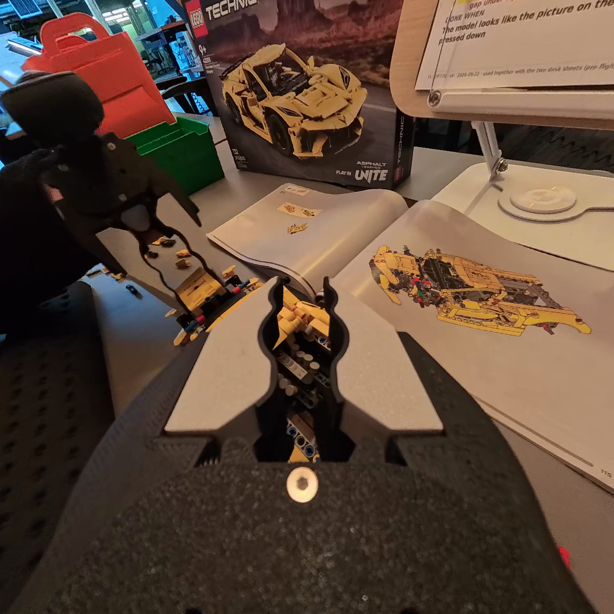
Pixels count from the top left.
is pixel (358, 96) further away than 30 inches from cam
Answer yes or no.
no
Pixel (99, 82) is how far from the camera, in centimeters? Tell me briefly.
Along the camera's viewing axis, pixel (99, 82) is 77.4 centimeters out.
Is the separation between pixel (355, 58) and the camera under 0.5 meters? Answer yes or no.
yes
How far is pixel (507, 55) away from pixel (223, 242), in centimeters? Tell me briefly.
Taking depth into account, pixel (507, 55) and pixel (223, 242) are 36.9 centimeters apart.
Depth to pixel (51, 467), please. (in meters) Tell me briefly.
Measured from the camera, pixel (51, 467) is 0.210 meters away.
